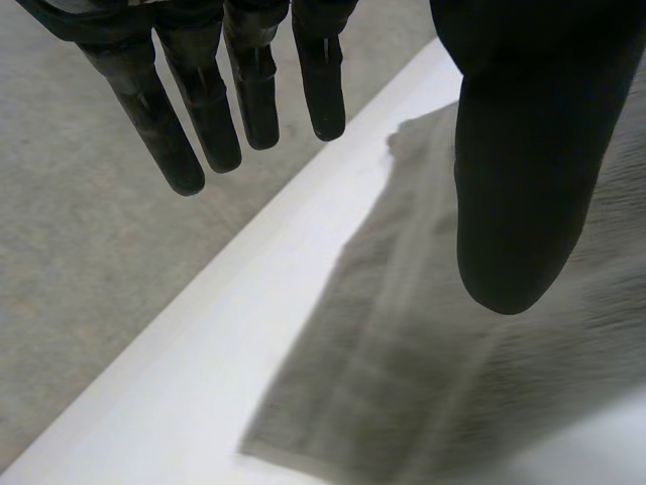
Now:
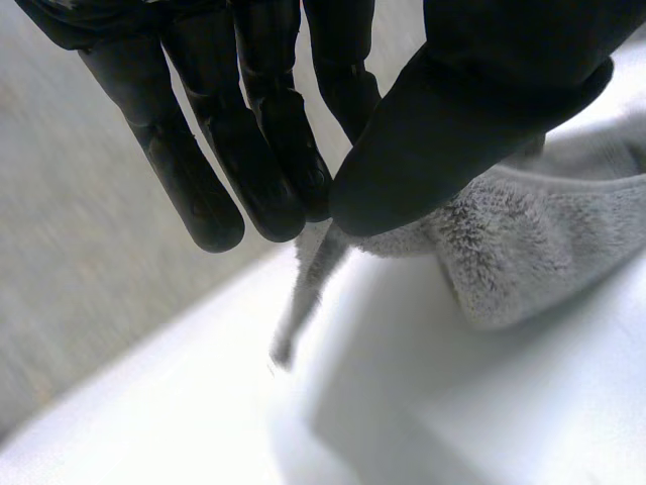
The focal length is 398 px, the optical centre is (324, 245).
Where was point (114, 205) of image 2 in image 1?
[41, 237]
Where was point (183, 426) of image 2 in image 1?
[158, 440]
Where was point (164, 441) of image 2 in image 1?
[141, 458]
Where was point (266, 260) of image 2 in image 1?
[215, 261]
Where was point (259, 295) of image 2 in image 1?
[213, 296]
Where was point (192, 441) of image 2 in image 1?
[169, 450]
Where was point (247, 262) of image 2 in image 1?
[196, 267]
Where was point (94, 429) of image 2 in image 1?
[68, 468]
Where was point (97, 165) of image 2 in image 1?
[11, 198]
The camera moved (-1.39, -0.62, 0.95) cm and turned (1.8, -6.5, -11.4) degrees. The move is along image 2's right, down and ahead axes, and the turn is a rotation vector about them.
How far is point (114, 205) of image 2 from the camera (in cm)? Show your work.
Match in image 1: (41, 237)
Lens distortion: small
Without the rotation = (41, 237) rotated by (-1.8, 6.5, 11.4) degrees = (110, 202)
Shift in x = 110 - 114 = -4 px, too small to triangulate
Depth by eye ~ 61.5 cm
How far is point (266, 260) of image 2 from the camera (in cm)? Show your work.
Match in image 1: (215, 261)
Lens distortion: small
Without the rotation = (215, 261) rotated by (-1.8, 6.5, 11.4) degrees = (260, 256)
Shift in x = 260 - 266 = -6 px, too small to triangulate
Depth by eye ~ 69.0 cm
